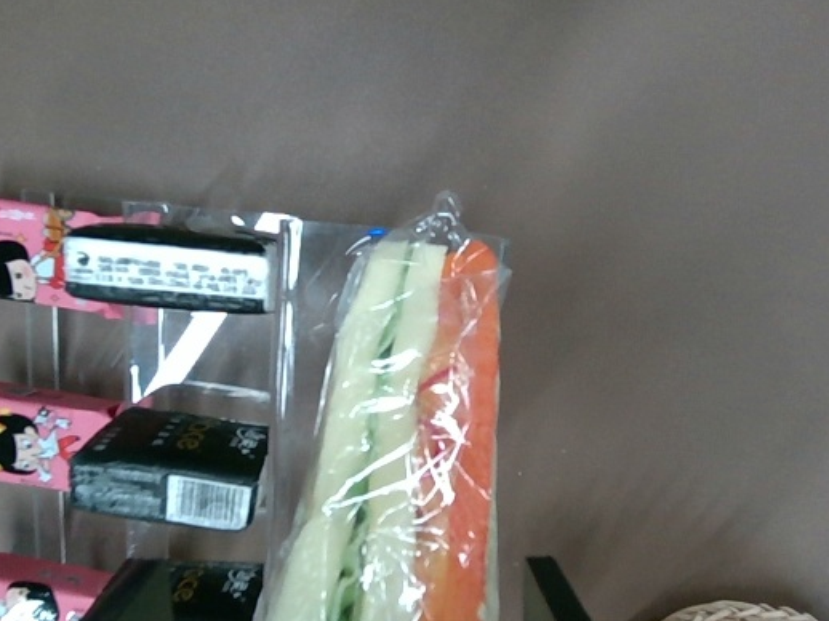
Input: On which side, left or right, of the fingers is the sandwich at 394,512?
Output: right
